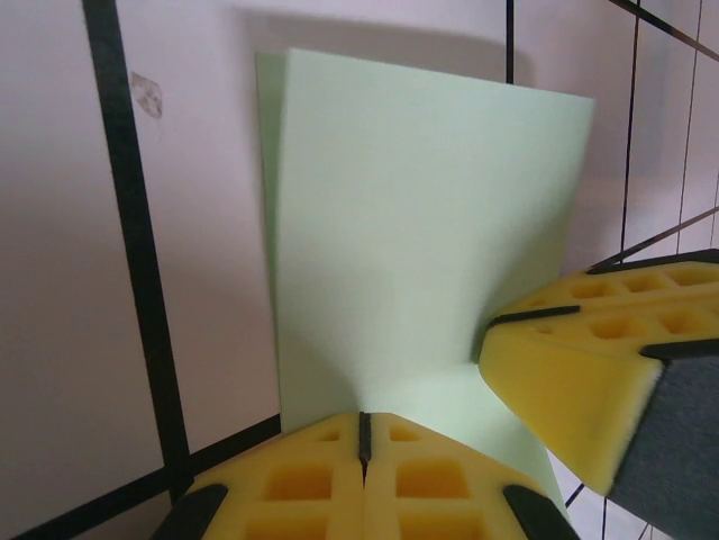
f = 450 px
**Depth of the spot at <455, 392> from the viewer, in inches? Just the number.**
4.7

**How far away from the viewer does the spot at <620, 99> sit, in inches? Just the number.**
6.8

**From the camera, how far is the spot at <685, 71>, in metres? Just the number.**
0.229

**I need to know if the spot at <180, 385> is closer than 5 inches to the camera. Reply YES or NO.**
YES

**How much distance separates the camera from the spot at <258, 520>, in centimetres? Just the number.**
5.9

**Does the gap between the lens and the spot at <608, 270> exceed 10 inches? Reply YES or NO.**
NO

